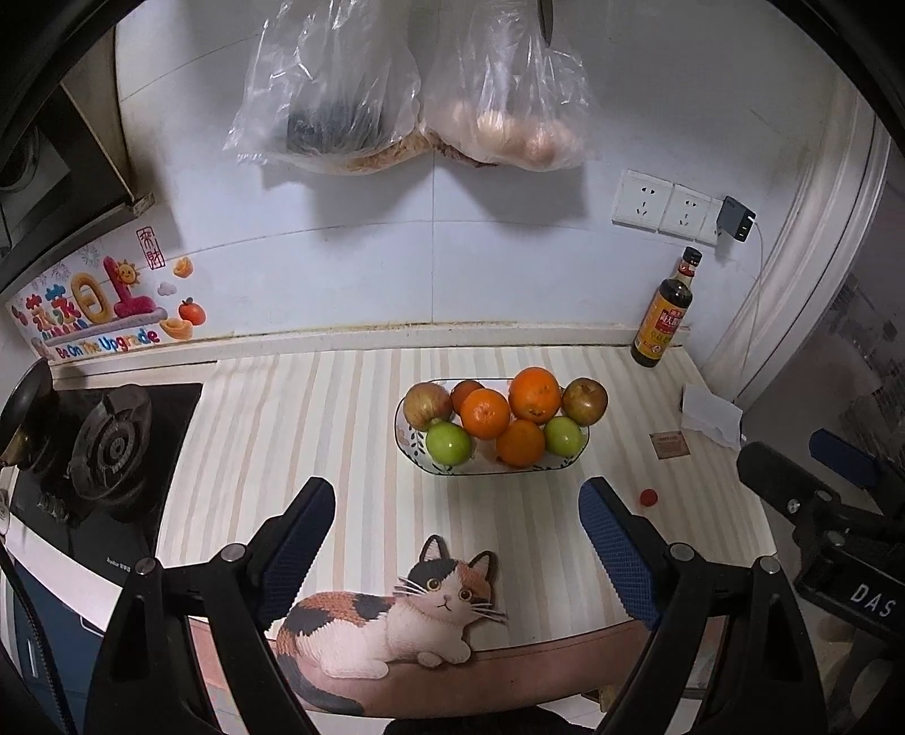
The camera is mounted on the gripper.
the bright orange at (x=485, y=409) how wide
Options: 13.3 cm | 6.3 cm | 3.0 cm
6.3 cm
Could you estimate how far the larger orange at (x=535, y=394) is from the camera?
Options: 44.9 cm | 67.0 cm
44.9 cm
